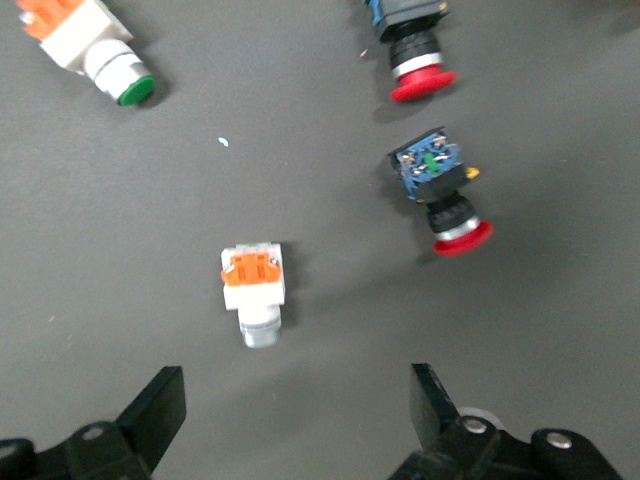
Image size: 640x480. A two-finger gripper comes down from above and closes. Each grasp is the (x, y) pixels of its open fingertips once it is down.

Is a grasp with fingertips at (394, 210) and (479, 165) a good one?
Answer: Yes

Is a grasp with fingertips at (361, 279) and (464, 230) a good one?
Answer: No

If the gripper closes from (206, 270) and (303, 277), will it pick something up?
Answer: Yes

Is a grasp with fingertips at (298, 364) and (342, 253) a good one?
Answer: No

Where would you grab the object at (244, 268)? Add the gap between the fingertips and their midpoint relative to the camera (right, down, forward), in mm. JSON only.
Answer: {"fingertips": [[216, 293], [300, 287]], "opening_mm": 57, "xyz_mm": [-43, 31, 261]}

